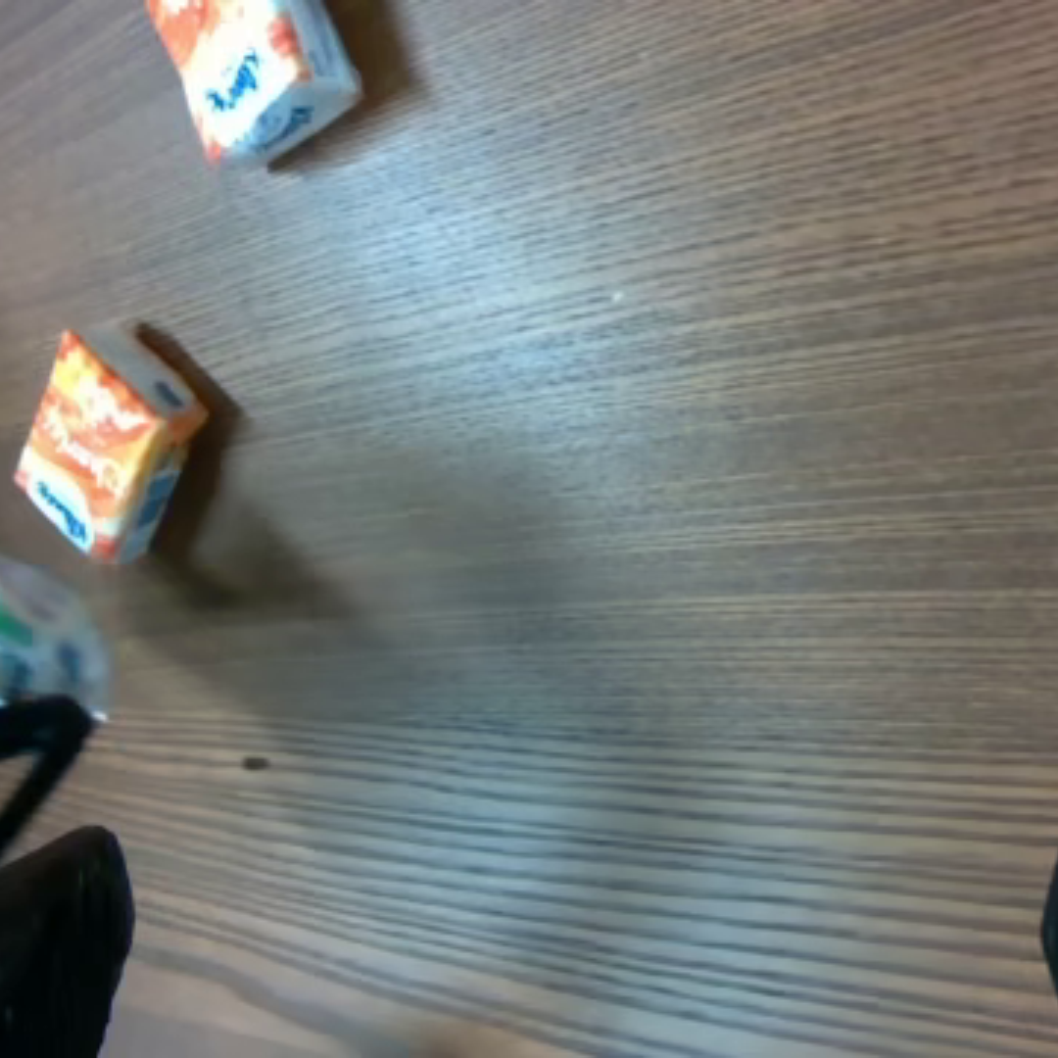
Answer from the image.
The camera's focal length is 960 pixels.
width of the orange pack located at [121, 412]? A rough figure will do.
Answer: 5 centimeters
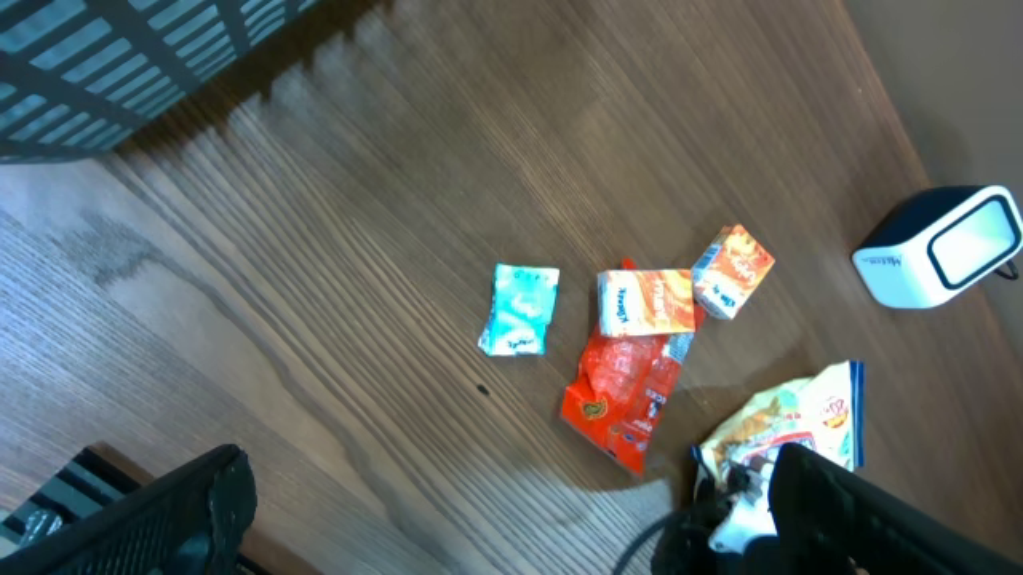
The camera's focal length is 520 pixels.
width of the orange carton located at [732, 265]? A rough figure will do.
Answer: 7 centimeters
